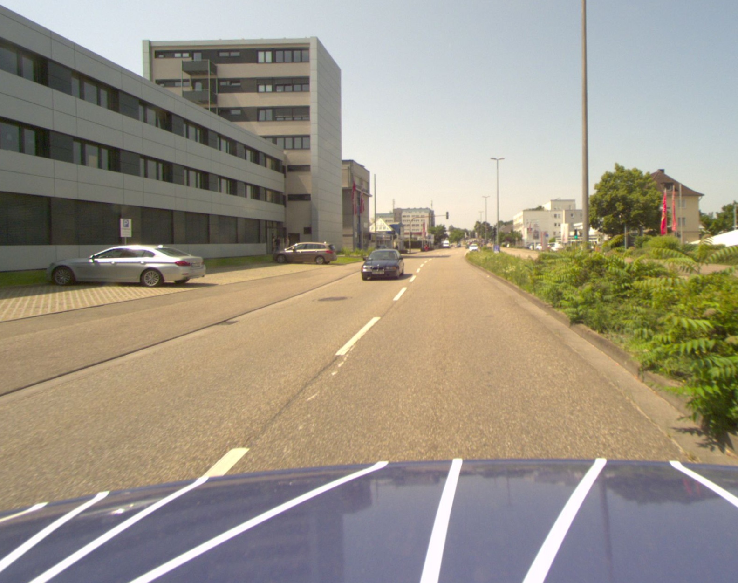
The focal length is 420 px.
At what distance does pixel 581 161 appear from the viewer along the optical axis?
9.03 metres

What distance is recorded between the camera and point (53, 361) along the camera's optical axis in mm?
7725

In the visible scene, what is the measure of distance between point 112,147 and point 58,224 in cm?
520

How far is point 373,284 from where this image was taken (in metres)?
18.0

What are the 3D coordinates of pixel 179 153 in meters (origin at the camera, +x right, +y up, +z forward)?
(-12.15, 9.34, 30.72)

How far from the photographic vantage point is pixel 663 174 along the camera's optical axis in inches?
2369

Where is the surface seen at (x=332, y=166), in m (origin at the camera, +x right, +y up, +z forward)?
(-3.97, 15.17, 52.25)

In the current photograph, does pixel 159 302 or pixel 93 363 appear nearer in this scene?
pixel 93 363

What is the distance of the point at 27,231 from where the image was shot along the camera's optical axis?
22174 millimetres

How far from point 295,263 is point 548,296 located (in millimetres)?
26280

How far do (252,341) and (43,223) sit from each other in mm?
19399

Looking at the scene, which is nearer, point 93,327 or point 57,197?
point 93,327

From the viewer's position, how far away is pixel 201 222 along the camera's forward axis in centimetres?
3432

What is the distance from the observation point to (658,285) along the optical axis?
567cm

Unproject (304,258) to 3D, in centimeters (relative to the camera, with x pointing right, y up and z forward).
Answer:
(-422, 248, 3209)

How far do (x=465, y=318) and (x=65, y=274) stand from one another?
14720 millimetres

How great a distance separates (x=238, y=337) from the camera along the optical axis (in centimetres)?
896

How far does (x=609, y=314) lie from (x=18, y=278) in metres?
20.7

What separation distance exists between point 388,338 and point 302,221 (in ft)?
142

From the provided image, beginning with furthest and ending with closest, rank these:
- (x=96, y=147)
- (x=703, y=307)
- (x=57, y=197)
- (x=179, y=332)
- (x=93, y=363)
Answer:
(x=96, y=147) > (x=57, y=197) > (x=179, y=332) > (x=93, y=363) > (x=703, y=307)

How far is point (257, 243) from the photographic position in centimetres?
4137

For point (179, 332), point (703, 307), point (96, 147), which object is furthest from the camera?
point (96, 147)

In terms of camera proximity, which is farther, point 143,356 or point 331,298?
point 331,298
